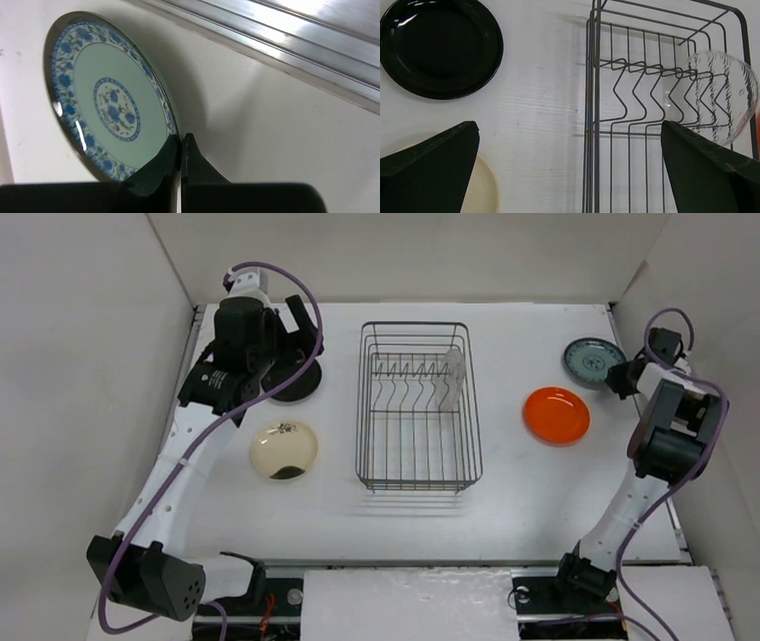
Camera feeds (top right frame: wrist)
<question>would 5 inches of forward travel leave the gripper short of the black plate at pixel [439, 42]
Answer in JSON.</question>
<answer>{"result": true}</answer>
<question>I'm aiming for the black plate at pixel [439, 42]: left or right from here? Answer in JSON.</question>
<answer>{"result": "left"}</answer>
